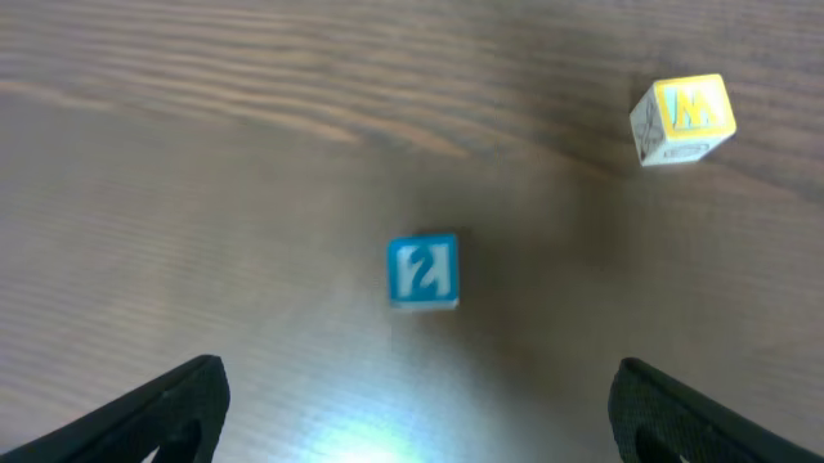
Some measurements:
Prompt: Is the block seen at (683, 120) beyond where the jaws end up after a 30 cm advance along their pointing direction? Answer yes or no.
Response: no

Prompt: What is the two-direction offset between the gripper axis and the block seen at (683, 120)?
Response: 12 cm right; 4 cm up

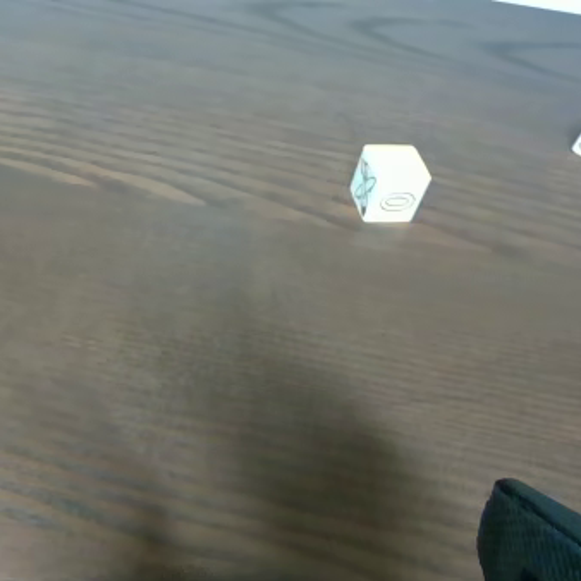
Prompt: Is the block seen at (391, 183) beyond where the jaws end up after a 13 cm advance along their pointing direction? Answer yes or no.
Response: yes

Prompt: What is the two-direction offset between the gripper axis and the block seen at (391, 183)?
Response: 9 cm right; 0 cm up

